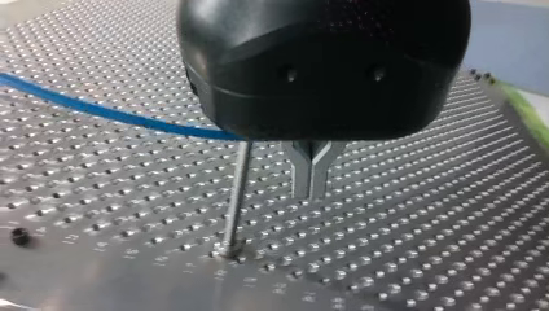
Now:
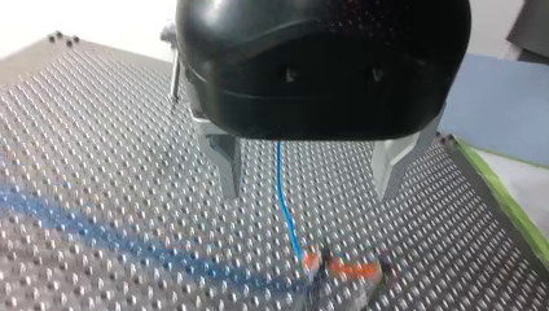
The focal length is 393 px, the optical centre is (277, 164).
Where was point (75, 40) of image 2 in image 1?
out of view
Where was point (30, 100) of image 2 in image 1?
[70, 16]
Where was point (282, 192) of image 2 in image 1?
hidden
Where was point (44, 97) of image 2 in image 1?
[83, 15]
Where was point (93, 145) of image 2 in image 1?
[120, 49]
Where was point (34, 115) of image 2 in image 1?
[71, 26]
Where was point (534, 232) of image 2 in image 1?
out of view
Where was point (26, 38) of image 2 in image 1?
out of view
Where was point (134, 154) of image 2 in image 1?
[154, 58]
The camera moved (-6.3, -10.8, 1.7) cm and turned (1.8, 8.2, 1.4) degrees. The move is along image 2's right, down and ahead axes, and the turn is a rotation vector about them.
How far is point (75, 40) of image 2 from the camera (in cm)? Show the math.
Match in image 1: out of view, so can't triangulate
Depth ≈ 73.7 cm
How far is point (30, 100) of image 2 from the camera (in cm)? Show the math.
Match in image 1: (70, 16)
Lens distortion: small
With the camera's turn undone = (70, 16) rotated by (-1.8, -8.2, -1.4) degrees = (-9, 23)
Disparity in y = 23 - 100 = -77 px
Pixels from centre = 23 - 164 = -141 px
Depth = (focal length × move down - pixels from centre × move ahead) / disparity = (393 × (-10.8) - (-141) × 1.7) / (-77) = (-4244.4 - (-239.7)) / (-77) = -4004.7 / (-77) = 52.0 cm
